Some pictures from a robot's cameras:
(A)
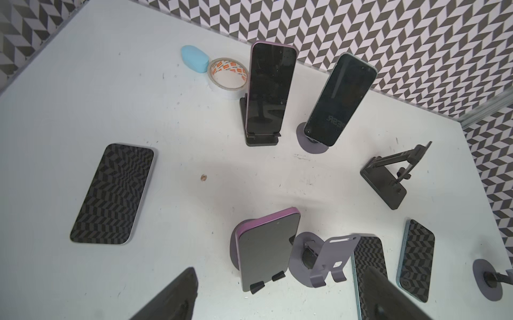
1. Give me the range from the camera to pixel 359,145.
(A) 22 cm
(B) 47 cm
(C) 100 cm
B
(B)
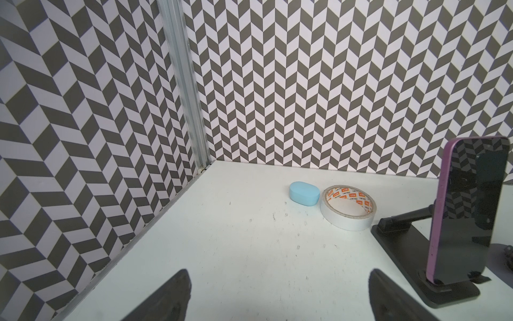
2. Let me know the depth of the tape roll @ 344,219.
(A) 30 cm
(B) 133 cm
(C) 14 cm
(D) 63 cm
A
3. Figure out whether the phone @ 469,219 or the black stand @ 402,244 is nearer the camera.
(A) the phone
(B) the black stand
A
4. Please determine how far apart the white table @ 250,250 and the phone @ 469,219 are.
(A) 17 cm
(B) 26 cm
B
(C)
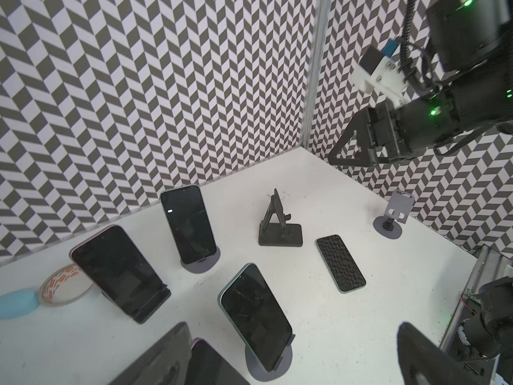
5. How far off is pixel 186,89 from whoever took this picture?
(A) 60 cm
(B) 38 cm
A
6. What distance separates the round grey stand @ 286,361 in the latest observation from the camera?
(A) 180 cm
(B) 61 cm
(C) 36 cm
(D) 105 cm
C
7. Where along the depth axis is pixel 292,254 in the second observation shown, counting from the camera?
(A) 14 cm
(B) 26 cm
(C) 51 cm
B
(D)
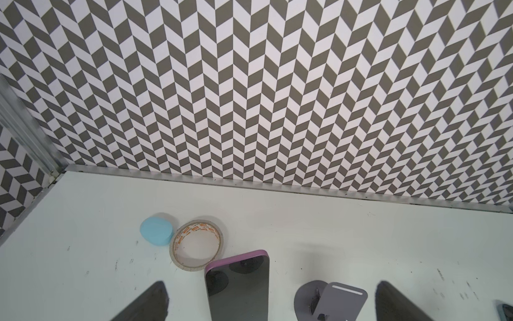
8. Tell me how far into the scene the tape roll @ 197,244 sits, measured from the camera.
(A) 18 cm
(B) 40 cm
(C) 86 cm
B
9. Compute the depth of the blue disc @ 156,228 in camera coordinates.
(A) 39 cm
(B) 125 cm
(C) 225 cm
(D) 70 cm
A
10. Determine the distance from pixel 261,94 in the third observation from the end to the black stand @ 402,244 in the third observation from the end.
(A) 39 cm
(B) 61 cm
A
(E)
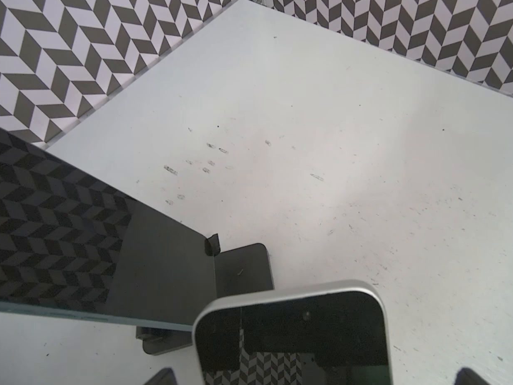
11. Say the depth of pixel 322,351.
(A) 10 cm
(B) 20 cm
A
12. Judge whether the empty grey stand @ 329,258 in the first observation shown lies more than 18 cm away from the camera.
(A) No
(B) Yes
B
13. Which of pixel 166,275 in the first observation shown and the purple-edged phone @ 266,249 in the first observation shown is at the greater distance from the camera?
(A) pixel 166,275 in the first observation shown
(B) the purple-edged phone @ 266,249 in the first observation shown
A
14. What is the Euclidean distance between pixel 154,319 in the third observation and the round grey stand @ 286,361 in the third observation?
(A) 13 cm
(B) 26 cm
B
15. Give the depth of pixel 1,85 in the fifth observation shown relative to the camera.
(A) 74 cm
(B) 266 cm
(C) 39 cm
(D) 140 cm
C
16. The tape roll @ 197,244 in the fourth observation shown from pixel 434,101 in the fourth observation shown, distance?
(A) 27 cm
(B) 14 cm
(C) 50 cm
C
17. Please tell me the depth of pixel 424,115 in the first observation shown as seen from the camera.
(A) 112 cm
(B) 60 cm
B
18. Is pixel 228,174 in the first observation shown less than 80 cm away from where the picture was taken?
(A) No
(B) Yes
B
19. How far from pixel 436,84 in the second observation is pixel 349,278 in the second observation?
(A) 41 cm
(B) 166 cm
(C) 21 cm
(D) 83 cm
A
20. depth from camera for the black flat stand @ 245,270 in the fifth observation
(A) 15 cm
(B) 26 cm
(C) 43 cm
B
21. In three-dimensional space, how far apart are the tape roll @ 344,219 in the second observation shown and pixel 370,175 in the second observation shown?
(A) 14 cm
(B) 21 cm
B
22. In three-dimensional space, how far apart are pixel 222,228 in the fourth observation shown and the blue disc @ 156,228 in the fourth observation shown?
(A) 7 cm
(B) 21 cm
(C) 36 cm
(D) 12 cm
D
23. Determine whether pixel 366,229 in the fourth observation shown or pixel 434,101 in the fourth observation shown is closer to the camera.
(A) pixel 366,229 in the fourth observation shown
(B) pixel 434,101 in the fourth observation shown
B
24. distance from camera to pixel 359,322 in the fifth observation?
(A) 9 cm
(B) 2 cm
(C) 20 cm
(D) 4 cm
A
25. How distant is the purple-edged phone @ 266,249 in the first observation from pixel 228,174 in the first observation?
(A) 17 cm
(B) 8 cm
A
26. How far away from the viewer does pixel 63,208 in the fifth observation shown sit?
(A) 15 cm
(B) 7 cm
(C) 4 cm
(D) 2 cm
A
